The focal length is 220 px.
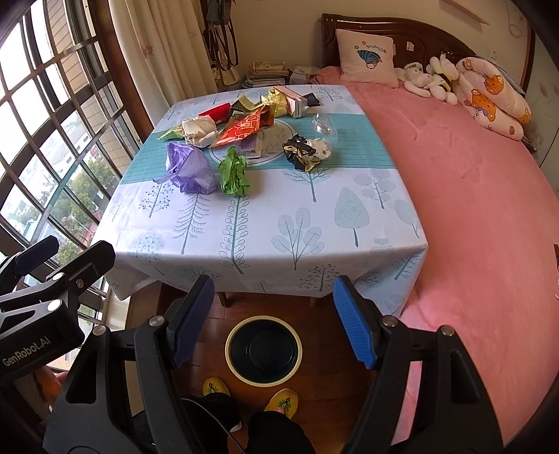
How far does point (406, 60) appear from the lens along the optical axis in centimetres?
101.1

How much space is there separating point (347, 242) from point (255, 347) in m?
0.70

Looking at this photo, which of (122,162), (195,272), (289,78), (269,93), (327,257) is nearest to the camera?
(327,257)

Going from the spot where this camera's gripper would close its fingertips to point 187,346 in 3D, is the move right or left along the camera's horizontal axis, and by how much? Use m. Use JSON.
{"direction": "left", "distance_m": 0.040}

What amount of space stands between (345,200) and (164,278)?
1.286 feet

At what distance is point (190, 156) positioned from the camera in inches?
12.49

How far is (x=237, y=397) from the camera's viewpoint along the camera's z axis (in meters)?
0.65

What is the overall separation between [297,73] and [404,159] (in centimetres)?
92.3

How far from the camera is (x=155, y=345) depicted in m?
0.06

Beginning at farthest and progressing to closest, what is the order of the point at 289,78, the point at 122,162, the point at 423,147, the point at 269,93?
1. the point at 289,78
2. the point at 122,162
3. the point at 423,147
4. the point at 269,93

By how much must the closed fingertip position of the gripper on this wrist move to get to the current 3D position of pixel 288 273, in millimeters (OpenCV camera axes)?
(20, 55, 220)

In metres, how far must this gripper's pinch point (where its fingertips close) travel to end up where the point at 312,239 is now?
0.20

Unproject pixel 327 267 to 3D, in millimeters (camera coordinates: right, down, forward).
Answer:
(83, 78, 332)

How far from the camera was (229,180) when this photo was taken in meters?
0.36

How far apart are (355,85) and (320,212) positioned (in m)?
1.05

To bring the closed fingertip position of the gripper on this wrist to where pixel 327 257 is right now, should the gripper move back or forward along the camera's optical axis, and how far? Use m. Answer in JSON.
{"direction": "forward", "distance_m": 0.179}

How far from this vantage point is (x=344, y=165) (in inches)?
16.16

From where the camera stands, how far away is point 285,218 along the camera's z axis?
1.147 feet

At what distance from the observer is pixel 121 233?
1.190 ft

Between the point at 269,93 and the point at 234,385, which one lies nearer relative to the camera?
the point at 269,93

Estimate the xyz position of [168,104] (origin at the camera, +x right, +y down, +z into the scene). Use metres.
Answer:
(-0.465, -0.495, 0.761)

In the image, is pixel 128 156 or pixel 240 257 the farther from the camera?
pixel 128 156

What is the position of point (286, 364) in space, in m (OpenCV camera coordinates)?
(0.044, 0.581, 0.719)

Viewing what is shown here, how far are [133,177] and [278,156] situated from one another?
0.37m

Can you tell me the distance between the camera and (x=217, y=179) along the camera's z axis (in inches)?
15.07

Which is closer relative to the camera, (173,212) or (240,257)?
(240,257)

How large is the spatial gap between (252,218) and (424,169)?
1.991 ft
